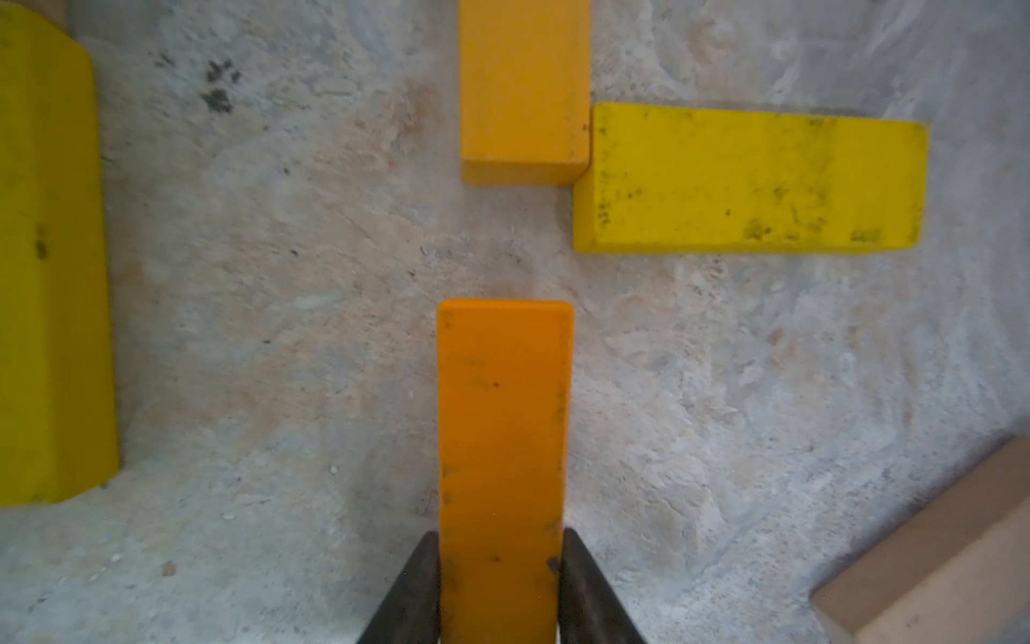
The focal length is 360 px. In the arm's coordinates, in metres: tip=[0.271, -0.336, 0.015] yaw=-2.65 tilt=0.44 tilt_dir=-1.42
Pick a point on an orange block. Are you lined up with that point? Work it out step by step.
Orange block: at (509, 573)
Where the gripper would land: (500, 540)
Error right in the image ≈ 0.000 m
Error up in the image ≈ 0.001 m
Image right, in the arm's axes = (cos(yaw), sin(yaw)) = (cos(-2.65), sin(-2.65)) = (-0.882, -0.472)
Image up, in the arm's axes = (-sin(yaw), cos(yaw)) = (0.472, -0.882)
Move = error right × image right + error up × image up = 0.000 × (-0.882, -0.472) + 0.001 × (0.472, -0.882) = (0.000, -0.001) m
Target = tip + move = (0.271, -0.336) + (0.000, -0.001) = (0.271, -0.337) m
Length of the move = √(0.000² + (-0.001)²) = 0.001 m
Lined up (within 0.02 m)? 0.001 < 0.02, so yes
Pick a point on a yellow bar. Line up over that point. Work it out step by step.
Yellow bar: at (695, 180)
Where the gripper would land: (500, 540)
Error right in the image ≈ 0.044 m
Error up in the image ≈ 0.084 m
Image right, in the arm's axes = (cos(yaw), sin(yaw)) = (cos(-2.65), sin(-2.65)) = (-0.882, -0.472)
Image up, in the arm's axes = (-sin(yaw), cos(yaw)) = (0.472, -0.882)
Move = error right × image right + error up × image up = 0.044 × (-0.882, -0.472) + 0.084 × (0.472, -0.882) = (0.001, -0.095) m
Target = tip + move = (0.271, -0.336) + (0.001, -0.095) = (0.272, -0.431) m
Length of the move = √(0.001² + (-0.095)²) = 0.095 m
Lined up before moving (within 0.02 m)? 0.095 ≥ 0.02, so no
